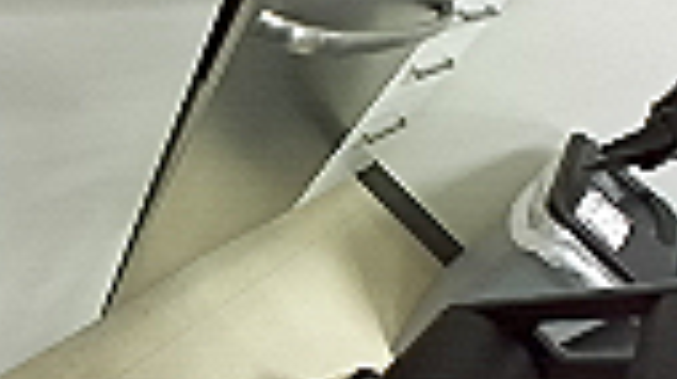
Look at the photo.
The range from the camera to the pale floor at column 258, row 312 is 122.4 cm.
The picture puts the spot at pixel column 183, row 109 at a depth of 59.6 cm.
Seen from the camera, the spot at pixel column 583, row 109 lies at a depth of 138.2 cm.
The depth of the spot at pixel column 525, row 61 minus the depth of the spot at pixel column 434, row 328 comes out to 97.8 cm.
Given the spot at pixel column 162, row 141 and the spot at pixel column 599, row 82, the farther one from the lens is the spot at pixel column 599, row 82.
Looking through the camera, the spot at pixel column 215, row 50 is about 53.2 cm away.
